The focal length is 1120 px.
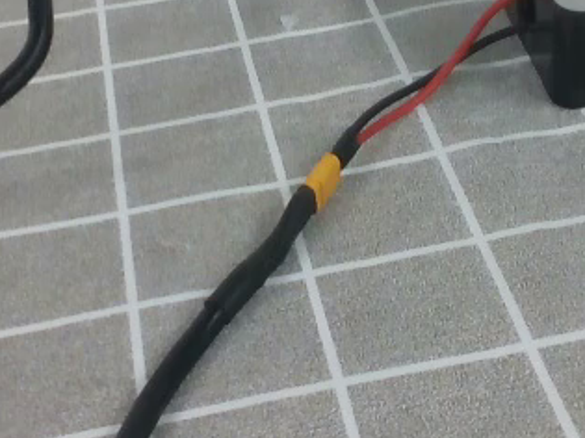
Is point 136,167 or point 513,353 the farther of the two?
point 136,167

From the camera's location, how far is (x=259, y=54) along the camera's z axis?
1.273 ft

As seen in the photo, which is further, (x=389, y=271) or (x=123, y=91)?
(x=123, y=91)

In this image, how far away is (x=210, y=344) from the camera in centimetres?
29.1

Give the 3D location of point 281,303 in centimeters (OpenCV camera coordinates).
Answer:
(-0.3, 2.3, 30.1)

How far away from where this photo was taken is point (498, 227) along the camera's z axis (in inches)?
12.39

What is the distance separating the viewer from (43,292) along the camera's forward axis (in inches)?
12.28

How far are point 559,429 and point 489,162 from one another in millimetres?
97

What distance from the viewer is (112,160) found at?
0.352 meters

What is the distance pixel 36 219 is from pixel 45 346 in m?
0.051

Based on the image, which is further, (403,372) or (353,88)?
(353,88)

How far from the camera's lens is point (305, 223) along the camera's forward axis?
1.048ft

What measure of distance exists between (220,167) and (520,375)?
11.7 cm

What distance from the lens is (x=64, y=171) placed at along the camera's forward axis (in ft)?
1.150

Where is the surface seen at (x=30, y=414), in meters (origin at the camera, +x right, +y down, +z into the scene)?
(-0.065, 0.049, 0.281)

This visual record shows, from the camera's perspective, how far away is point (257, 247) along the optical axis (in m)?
0.318

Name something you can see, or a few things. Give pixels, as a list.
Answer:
- cable [221,292]

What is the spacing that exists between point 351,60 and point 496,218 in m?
0.090
